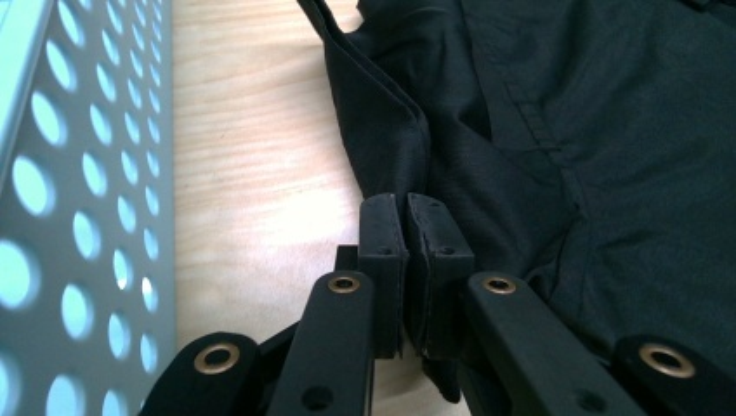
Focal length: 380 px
farther-by the point at 636,19 vs the point at 309,271: 96 mm
the point at 155,201 z distance from camera: 119 mm
3D dist the point at 271,143 to the point at 636,19: 232 mm
depth at the point at 368,151: 152 mm
measured distance the point at 238,132 to the point at 155,201: 53 mm
range to the point at 238,132: 160 mm
farther from camera (the point at 271,143 vs the point at 476,363): the point at 271,143
the point at 476,363 ↔ the point at 309,271 distance: 73 mm
